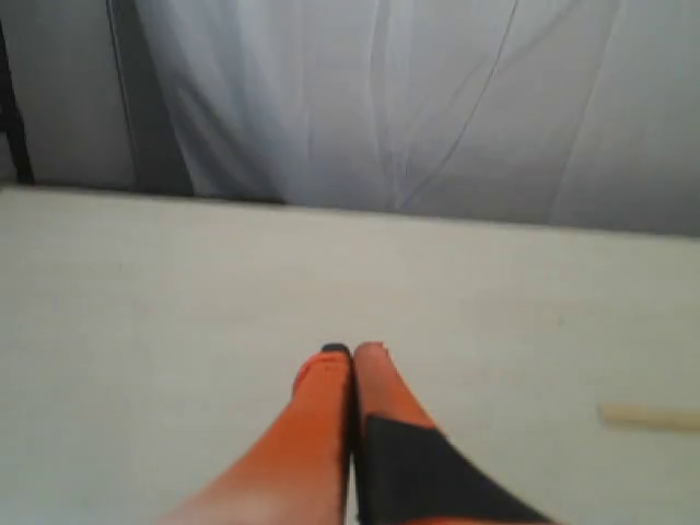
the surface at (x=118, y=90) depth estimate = 894 mm
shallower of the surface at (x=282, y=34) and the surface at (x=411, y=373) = the surface at (x=411, y=373)
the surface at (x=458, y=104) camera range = 793 mm
